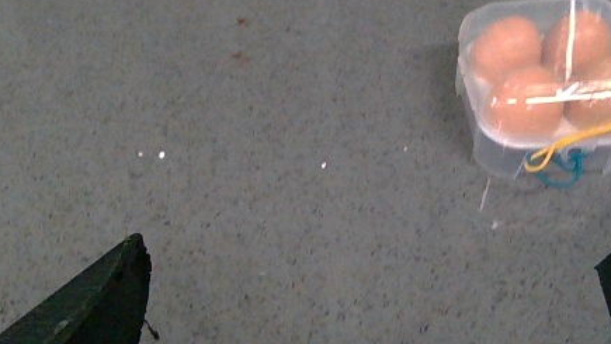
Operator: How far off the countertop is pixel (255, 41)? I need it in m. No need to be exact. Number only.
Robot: 0.00
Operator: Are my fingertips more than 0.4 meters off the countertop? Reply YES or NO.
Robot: NO
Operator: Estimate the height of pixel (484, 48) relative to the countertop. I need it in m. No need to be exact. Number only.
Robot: 0.05
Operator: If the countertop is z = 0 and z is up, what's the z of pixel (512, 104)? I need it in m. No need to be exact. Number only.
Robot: 0.05
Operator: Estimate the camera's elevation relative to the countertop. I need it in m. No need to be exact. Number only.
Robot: 0.26
